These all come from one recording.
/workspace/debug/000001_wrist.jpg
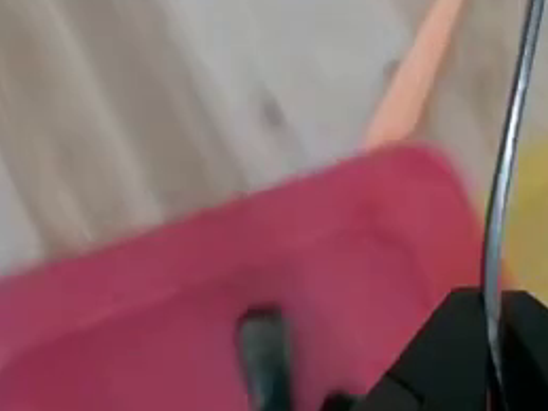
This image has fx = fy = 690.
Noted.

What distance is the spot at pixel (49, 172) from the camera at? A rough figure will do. 29 cm
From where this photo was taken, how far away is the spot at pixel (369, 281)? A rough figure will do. 27 cm
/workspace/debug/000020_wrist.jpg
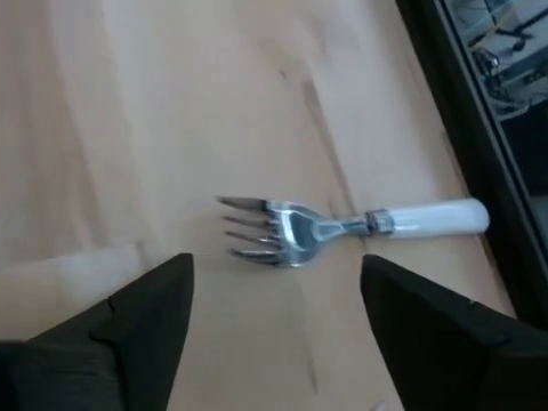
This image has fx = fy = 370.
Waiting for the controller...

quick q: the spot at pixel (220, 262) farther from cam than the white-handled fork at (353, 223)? no
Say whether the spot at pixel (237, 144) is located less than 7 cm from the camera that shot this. no
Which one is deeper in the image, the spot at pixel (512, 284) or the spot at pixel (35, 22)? the spot at pixel (512, 284)
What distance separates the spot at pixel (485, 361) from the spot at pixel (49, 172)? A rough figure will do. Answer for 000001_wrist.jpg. 24 cm
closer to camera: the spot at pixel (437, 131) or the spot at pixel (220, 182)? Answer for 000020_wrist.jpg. the spot at pixel (220, 182)
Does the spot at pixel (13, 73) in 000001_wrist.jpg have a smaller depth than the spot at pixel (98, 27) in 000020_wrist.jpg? no
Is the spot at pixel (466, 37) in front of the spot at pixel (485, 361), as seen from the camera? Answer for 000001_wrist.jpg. no
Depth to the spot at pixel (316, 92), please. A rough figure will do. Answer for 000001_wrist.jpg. 29 cm
